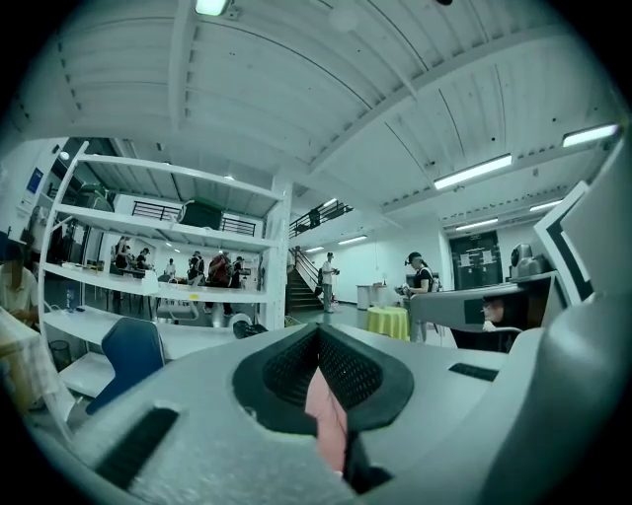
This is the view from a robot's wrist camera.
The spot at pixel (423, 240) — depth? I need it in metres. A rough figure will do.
Roughly 3.38 metres.

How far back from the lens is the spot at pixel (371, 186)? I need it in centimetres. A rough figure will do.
Roughly 255 centimetres.

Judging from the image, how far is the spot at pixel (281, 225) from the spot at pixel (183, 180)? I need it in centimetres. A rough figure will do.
Roughly 89 centimetres.

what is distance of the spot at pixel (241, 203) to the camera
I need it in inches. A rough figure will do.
Roughly 52 inches.

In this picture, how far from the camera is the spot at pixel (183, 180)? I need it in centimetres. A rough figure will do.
Roughly 87 centimetres.

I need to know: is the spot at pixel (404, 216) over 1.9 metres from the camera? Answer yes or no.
Yes.

